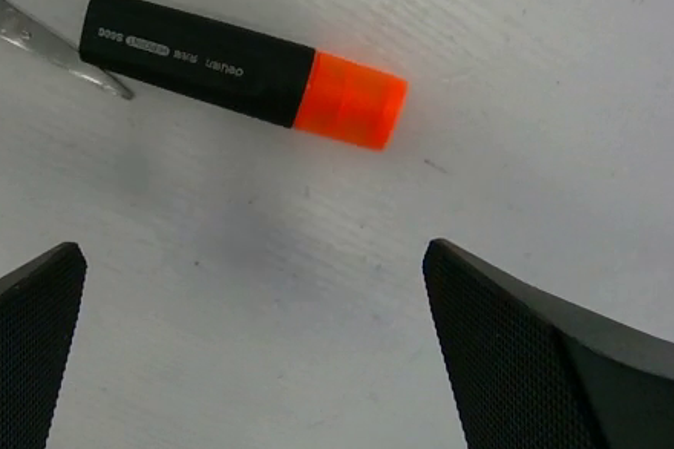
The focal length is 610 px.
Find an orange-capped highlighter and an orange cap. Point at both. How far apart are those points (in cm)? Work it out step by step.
Orange-capped highlighter: pixel (255, 74), depth: about 19.0 cm
Orange cap: pixel (350, 101), depth: about 19.2 cm
Gap in the image plane: about 3.1 cm
Depth gap = 19.2 - 19.0 = 0.2 cm
Total distance = sqrt(gap in the image plane^2 + depth gap^2) = sqrt(3.1^2 + 0.2^2) = 3.1 cm
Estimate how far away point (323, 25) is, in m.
0.201
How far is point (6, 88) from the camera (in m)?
0.205
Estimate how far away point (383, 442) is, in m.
0.250
